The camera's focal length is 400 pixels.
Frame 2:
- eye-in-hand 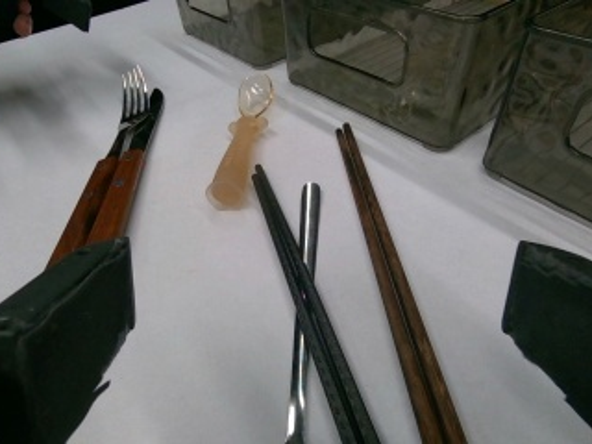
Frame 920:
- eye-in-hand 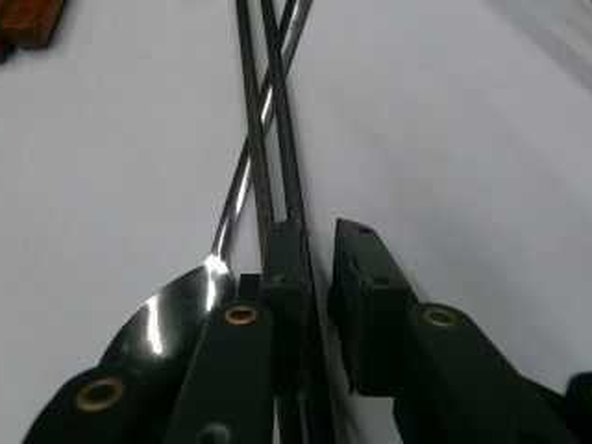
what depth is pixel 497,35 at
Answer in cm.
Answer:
Somewhere near 14.7cm.
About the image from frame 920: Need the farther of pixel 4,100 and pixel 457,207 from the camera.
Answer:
That would be pixel 4,100.
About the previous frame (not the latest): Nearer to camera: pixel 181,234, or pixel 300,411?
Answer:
The closer one is pixel 300,411.
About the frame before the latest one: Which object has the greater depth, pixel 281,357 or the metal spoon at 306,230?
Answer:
It would be the metal spoon at 306,230.
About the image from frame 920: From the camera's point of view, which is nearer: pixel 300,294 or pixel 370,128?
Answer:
It's pixel 300,294.
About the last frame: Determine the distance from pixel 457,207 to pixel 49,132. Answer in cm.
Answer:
Looks like 14.0cm.
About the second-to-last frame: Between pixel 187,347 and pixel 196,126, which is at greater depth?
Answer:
Farther: pixel 196,126
